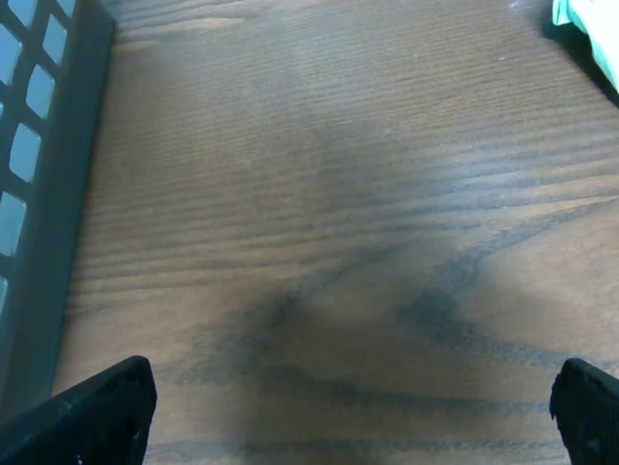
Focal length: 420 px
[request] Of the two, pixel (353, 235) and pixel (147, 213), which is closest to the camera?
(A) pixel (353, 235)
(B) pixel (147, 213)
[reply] (A)
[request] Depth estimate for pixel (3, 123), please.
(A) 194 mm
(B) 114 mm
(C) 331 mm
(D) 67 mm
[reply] (A)
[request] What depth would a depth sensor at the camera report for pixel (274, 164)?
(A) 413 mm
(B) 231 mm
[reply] (B)
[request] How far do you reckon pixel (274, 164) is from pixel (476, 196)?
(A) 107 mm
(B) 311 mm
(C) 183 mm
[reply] (A)
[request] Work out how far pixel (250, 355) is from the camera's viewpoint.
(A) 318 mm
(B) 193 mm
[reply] (B)
